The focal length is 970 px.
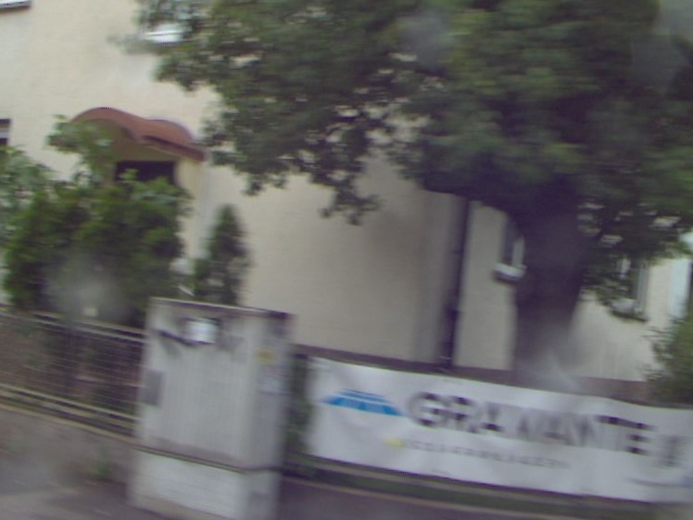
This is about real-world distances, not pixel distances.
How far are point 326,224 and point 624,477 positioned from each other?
517cm

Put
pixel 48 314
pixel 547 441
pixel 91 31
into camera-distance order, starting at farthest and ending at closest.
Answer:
pixel 91 31, pixel 48 314, pixel 547 441

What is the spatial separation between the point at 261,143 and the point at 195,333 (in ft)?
4.37

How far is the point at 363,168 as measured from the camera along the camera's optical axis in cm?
887

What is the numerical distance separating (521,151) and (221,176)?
256 inches

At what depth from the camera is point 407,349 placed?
9.43 meters

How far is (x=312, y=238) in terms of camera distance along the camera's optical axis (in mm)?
10235

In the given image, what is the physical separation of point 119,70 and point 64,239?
5.55 meters

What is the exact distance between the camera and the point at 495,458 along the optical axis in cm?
546

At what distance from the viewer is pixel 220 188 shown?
11023 mm

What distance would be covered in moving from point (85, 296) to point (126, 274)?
37cm

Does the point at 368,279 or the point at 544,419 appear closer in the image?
the point at 544,419

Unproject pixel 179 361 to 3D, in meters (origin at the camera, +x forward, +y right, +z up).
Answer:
(5.59, -0.95, -0.56)

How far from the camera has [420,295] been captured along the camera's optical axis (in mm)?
9425

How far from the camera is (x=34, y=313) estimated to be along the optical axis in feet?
22.9

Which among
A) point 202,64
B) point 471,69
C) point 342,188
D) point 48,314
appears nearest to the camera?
point 471,69

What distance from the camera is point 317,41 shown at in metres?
5.45

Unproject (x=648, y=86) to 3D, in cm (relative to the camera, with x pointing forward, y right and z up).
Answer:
(578, 181, 100)

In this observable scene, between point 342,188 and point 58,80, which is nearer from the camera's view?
point 342,188

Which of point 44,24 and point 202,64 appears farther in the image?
point 44,24

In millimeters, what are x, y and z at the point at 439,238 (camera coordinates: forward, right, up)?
(9604, 933, 205)

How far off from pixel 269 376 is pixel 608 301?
4772 millimetres

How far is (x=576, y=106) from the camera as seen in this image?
19.4 feet
